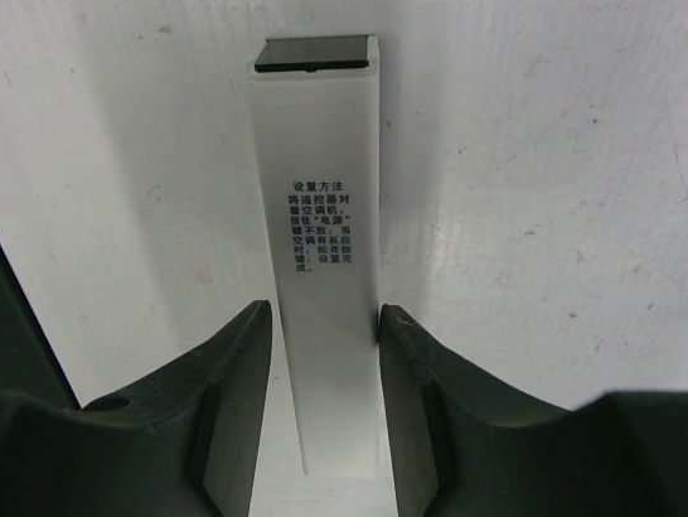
Please tell me the depth of point (25, 392) as seen from the camera. Use a full sentence. Looking through the camera, point (25, 392) is about 20.8 cm away.
I want to know how far point (320, 9) is from the camera. Use a full sentence. Looking through the camera, point (320, 9) is about 11.8 cm away.
What's the depth of point (500, 251) in this frame? Use a full sentence. The range from the camera to point (500, 251) is 15.7 cm.
Roughly how far is point (408, 206) from point (253, 459) in the actual scene? Use a full sentence. The 3D distance between point (408, 206) and point (253, 459) comes to 8.2 cm.
Find the depth of point (253, 459). Use a full sentence. By my estimate, point (253, 459) is 12.1 cm from the camera.
Which is farther away in this picture, point (408, 206) or point (119, 62)? Use a full sentence. Of point (408, 206) and point (119, 62), the more remote from the camera is point (408, 206).
Give me the depth of point (447, 465). Use a full sentence. The z-distance from the camera to point (447, 465) is 6.7 cm.
Tell me the distance between point (500, 251) and point (447, 465). Tell me briefly. Straight-line distance, point (500, 251) to point (447, 465): 10.1 cm.
